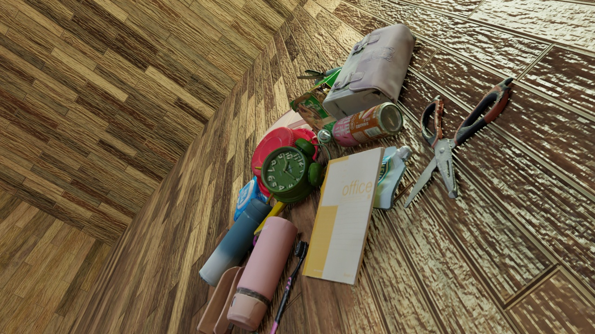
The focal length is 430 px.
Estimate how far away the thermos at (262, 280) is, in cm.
77.6
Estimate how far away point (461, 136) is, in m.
0.589
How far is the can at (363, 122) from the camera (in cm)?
77.8
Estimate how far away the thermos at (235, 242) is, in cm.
96.6
